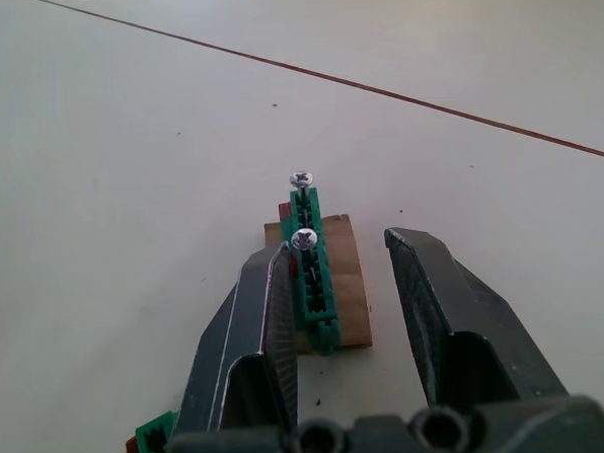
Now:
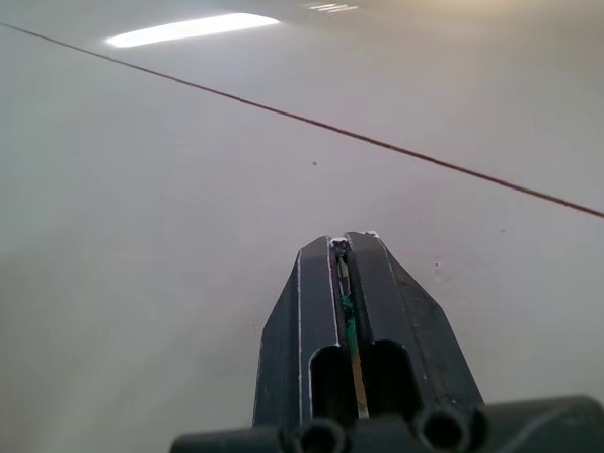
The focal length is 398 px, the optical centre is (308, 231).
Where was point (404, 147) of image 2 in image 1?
[377, 88]
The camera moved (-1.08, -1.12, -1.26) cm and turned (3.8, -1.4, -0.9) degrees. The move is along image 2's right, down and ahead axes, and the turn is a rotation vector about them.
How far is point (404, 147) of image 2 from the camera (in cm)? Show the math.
In image 1: (377, 88)
Lens distortion: small
Corrected for the turn = (377, 88) rotated by (-3.8, 1.4, 0.9) degrees = (387, 118)
Parallax in y = 118 - 147 = -29 px
Pixels from centre = 118 - 231 = -113 px
Depth = (focal length * move down - pixels from centre * move ahead) / parallax = (398 * (-1.12) - (-113) * (-1.26)) / (-29) = (-445.76 - 142.38) / (-29) = -588.14 / (-29) = 20.3 cm
